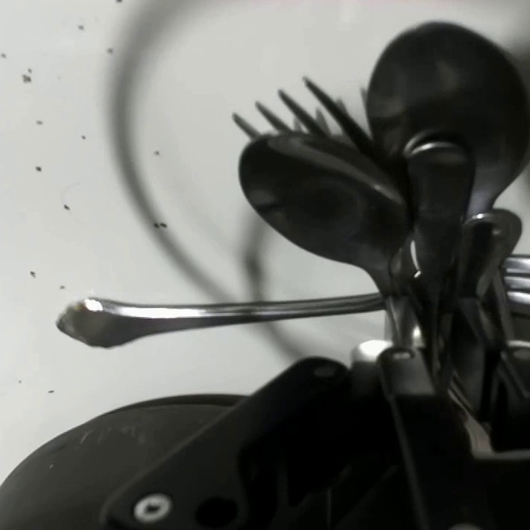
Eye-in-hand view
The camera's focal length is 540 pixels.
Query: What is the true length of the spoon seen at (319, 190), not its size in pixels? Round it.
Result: Approx. 0.05m
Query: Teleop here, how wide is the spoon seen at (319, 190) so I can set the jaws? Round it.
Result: Approx. 0.03m
